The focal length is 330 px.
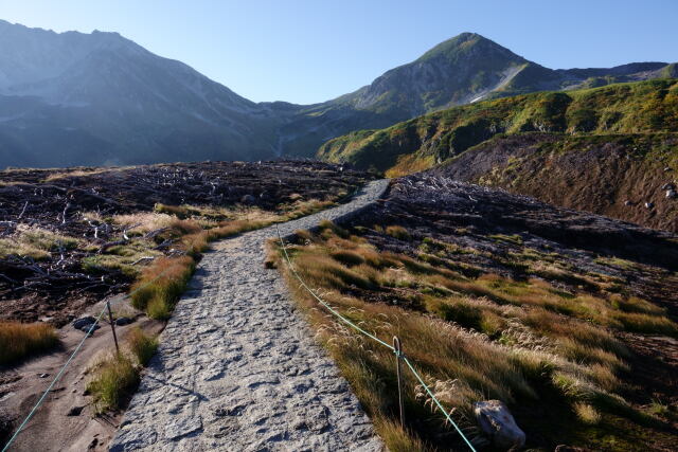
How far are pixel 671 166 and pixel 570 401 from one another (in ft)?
171

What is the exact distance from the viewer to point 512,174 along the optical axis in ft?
188

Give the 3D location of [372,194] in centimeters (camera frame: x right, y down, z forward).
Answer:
(420, -400, 4216)

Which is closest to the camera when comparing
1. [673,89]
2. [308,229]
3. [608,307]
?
[608,307]

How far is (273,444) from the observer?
4.56 m

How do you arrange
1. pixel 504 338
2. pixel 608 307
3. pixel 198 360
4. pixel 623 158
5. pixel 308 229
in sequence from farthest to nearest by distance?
pixel 623 158 → pixel 308 229 → pixel 608 307 → pixel 504 338 → pixel 198 360

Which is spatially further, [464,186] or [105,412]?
[464,186]

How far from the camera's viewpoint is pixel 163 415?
5.24m

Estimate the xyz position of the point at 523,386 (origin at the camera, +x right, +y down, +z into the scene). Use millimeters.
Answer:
(3080, 2683, 5578)

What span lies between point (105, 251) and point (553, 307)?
20.3m

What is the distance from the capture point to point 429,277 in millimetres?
15562

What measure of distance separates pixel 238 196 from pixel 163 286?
28.3 meters

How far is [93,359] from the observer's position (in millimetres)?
6770

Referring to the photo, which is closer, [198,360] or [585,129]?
[198,360]

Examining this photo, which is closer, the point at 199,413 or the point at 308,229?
the point at 199,413

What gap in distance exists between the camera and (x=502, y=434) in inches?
166

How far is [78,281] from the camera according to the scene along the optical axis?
472 inches

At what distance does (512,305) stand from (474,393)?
9.60 m

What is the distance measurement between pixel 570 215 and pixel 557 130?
134ft

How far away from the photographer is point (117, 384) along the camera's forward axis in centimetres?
581

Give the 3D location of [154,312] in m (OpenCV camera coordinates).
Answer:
(-5.09, 2.39, 9.21)

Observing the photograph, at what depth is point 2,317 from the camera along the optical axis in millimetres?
8828

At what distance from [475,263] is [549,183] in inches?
1510
